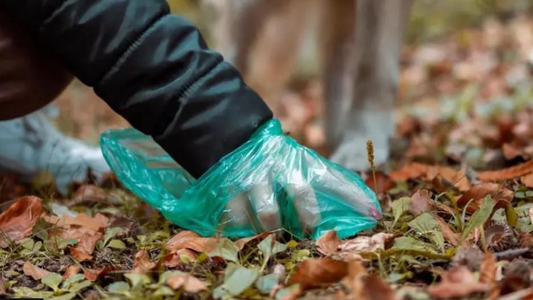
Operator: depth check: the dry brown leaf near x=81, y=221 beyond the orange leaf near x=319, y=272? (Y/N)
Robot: Y.
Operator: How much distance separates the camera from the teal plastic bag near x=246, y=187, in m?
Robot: It's roughly 0.96m from the lens.
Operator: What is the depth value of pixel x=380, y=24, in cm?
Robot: 137cm.
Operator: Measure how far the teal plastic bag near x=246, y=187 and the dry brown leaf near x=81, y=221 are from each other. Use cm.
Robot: 20cm or so.
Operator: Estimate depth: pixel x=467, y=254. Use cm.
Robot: Estimated at 83cm.
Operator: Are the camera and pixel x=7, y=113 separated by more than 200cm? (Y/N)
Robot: N.
